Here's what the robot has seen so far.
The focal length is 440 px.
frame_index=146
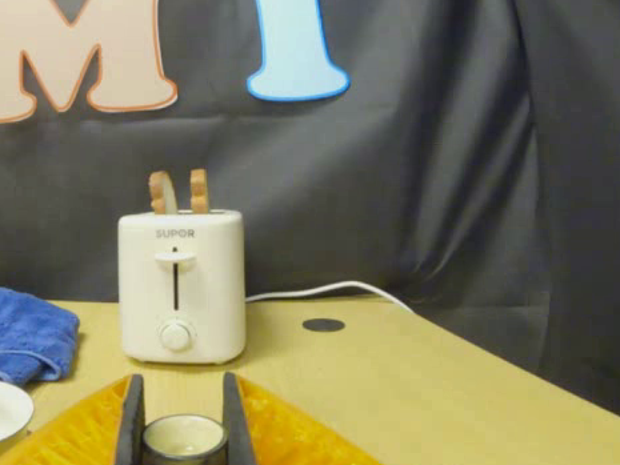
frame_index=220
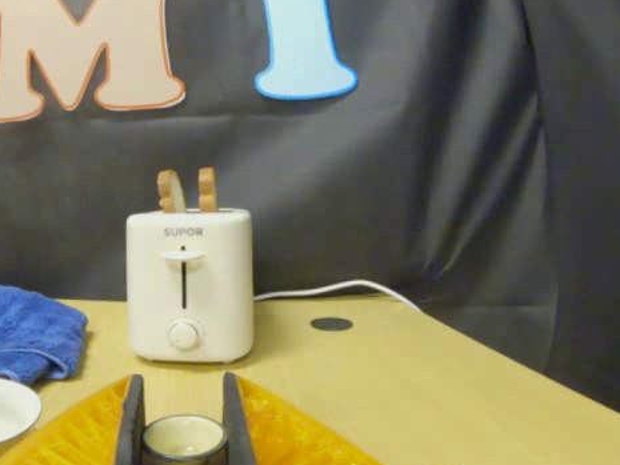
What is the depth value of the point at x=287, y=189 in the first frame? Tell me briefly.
About 76.8 centimeters.
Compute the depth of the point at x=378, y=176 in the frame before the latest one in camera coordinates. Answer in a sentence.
I'd estimate 79.9 centimeters.
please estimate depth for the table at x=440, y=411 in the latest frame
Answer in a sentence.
It's about 33.8 centimeters away.
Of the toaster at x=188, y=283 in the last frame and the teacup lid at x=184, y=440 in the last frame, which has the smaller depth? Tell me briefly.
the teacup lid
